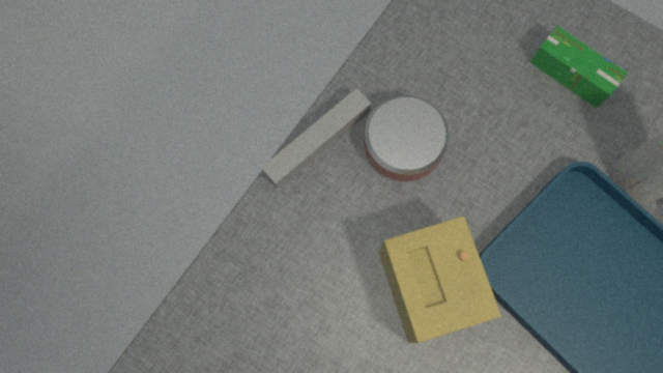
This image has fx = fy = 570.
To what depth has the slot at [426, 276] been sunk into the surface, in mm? 5
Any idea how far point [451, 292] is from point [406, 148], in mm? 152
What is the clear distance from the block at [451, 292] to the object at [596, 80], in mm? 206
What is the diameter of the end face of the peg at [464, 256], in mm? 8
